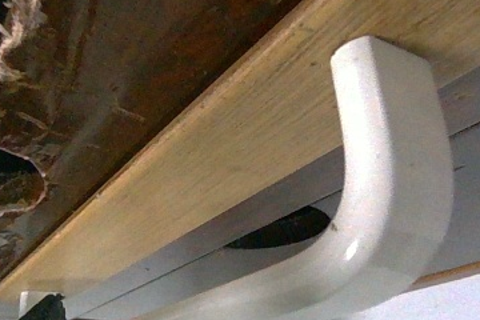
the bar at 388,188 vertical alignment error from the gripper axis, hand camera (inches; positive means up) ... +1.6
end effector tip to the tan oval plate at 323,79 distance (inches) ... 1.9
left or right from the fingertips to the bar at 388,188 ... right
